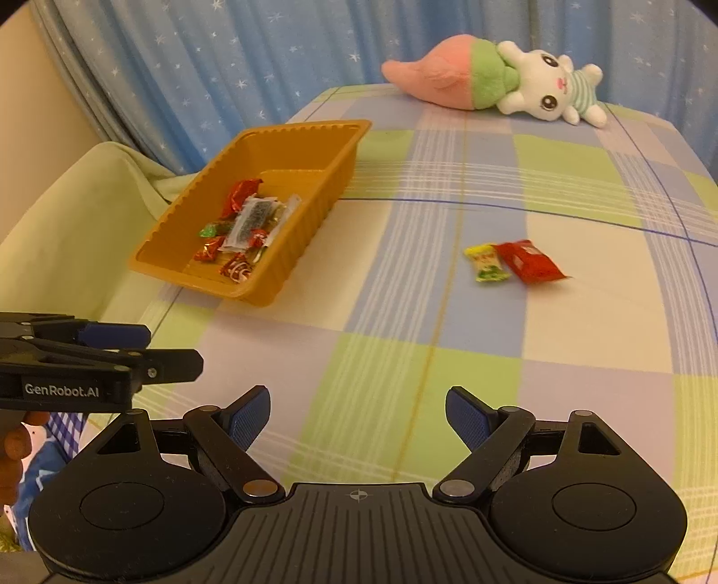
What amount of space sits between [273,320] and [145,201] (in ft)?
3.60

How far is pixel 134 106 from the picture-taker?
83.1cm

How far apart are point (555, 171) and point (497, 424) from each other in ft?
1.27

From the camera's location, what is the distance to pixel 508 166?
362 millimetres

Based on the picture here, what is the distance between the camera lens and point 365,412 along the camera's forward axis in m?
0.24

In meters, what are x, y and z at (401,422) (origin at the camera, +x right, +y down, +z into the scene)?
(0.031, 0.079, 0.230)

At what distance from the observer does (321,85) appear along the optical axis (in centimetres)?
72.1

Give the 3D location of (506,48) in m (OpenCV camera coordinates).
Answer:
(0.227, -0.402, 0.358)

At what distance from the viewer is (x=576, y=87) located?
35.6 cm

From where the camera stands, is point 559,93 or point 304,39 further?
point 304,39

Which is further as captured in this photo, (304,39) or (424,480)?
(304,39)

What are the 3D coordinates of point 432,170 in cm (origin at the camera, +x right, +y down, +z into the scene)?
(9.2, -17.4, 38.4)

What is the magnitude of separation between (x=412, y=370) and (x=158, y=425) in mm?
199

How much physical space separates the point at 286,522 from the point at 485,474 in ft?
0.13

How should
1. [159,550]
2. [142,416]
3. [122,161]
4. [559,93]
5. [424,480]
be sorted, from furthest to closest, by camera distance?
[122,161]
[559,93]
[424,480]
[142,416]
[159,550]

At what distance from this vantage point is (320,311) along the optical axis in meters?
0.30

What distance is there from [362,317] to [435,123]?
363 millimetres

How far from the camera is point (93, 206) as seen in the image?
2.757 feet

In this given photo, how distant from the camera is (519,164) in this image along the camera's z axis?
0.36m

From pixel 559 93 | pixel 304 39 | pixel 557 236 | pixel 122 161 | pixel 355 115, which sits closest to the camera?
pixel 557 236

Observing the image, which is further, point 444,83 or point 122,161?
point 122,161

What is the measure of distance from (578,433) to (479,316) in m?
0.20

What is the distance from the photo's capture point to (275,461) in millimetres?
232
